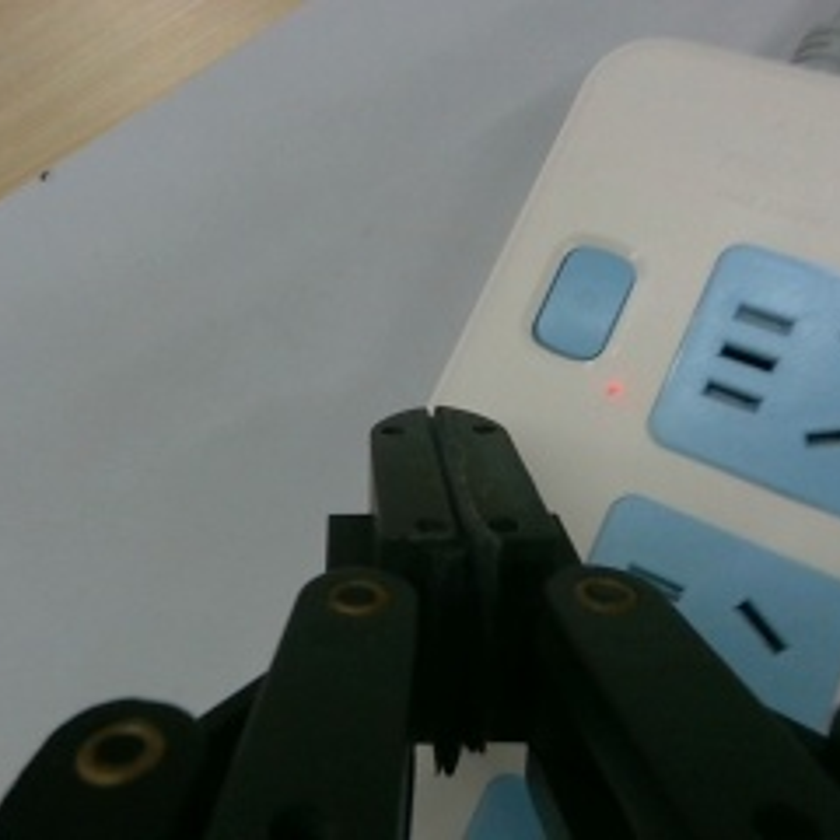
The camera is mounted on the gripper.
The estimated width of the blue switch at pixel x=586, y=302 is 0.4 inches.
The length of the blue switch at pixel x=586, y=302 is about 0.7 inches.
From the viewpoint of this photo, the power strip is 4.4 inches away.
